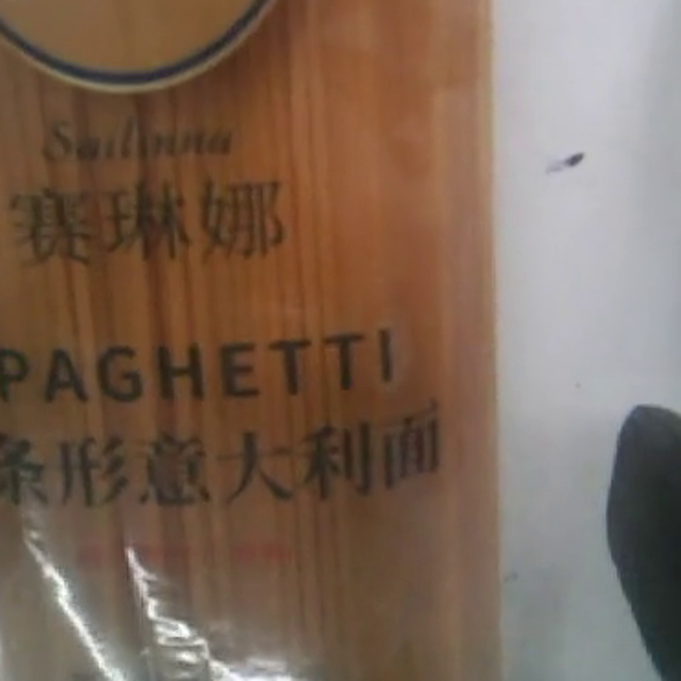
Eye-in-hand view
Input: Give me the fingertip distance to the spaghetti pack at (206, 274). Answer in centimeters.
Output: Around 2.7 centimeters
